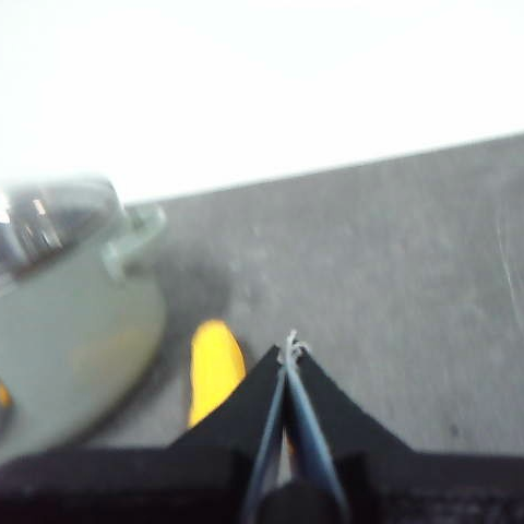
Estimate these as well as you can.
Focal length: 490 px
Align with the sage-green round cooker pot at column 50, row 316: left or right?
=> left
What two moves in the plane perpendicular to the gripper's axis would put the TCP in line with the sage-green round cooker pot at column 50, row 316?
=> left 150 mm and down 72 mm
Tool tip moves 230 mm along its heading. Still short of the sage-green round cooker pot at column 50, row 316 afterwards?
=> no
